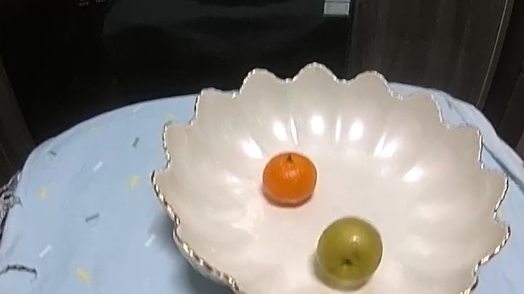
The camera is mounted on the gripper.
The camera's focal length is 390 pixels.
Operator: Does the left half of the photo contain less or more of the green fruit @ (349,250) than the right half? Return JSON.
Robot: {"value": "less"}
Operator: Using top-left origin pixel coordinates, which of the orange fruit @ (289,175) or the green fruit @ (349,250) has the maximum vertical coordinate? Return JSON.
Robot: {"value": "the green fruit"}
